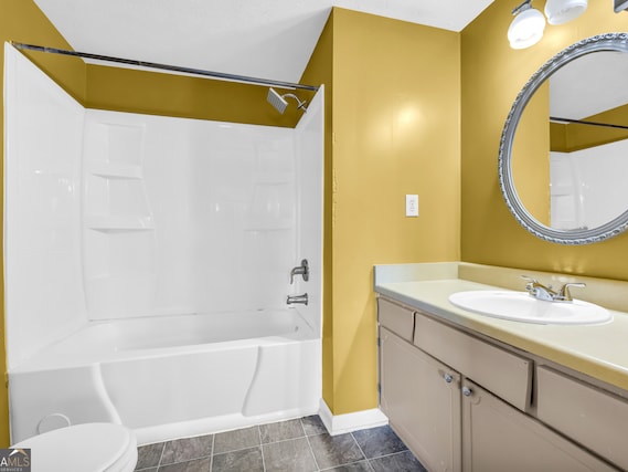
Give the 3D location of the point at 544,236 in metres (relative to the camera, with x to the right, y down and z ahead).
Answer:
(1.03, 0.00, 1.29)

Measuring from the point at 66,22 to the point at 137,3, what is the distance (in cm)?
55

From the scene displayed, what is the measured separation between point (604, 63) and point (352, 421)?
199cm

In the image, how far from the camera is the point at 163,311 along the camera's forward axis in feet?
7.46

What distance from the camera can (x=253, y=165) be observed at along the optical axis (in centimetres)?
247

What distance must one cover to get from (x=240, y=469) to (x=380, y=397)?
794 mm

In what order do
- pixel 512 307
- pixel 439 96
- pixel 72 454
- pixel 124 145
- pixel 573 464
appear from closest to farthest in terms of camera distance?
pixel 573 464
pixel 72 454
pixel 512 307
pixel 439 96
pixel 124 145

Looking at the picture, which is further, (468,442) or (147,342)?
(147,342)

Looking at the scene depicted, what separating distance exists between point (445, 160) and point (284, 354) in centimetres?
153

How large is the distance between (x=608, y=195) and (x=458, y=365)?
0.86m

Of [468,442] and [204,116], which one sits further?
[204,116]

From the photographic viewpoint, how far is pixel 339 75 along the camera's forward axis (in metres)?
1.59

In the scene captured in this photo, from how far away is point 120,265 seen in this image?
7.21 ft

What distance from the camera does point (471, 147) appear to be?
1724 millimetres

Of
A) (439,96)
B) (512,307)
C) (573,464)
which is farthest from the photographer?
(439,96)

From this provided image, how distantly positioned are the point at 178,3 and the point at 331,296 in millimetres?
1839

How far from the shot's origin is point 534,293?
117 centimetres

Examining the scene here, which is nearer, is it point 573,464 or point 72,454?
point 573,464

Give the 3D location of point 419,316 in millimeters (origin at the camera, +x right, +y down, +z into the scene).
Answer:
(463, 352, 1258)

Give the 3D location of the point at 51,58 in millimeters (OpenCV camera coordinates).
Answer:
(-1576, -1066, 1722)

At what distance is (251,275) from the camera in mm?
2466

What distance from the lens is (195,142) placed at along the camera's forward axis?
7.67 feet

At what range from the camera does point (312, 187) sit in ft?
6.53
